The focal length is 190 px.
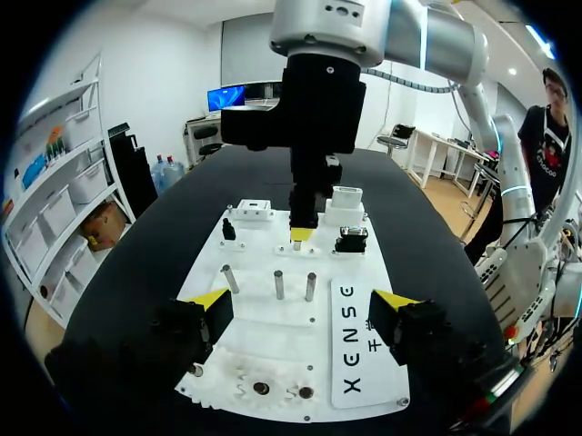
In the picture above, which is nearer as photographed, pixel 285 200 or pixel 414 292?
pixel 414 292

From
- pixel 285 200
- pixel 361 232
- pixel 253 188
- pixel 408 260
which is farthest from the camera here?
pixel 253 188

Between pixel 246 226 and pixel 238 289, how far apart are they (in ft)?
0.403

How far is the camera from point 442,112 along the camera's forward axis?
1.712 meters

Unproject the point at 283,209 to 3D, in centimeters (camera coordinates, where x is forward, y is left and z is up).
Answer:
(34.7, 3.0, 2.3)

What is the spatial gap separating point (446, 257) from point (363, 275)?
16.8 cm

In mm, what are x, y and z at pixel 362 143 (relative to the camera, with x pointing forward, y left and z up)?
(2652, -954, 1195)

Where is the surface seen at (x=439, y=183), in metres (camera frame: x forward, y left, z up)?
(2.455, -2.259, 0.631)

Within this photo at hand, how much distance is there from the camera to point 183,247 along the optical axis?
256mm

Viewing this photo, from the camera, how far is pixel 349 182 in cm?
45.1

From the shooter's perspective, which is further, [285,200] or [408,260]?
[285,200]

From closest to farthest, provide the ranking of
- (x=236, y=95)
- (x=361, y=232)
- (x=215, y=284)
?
(x=215, y=284)
(x=361, y=232)
(x=236, y=95)

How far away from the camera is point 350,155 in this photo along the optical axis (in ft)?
2.064

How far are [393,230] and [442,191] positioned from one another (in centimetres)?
273.1

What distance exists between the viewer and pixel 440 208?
180.4 centimetres

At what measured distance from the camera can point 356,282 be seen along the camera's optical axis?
211mm

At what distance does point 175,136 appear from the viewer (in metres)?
1.900

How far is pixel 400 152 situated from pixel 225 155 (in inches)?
102.96

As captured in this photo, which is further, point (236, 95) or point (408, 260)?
point (236, 95)

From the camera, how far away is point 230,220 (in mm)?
306

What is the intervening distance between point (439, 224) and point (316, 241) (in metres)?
0.270

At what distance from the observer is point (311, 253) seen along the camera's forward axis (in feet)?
0.815
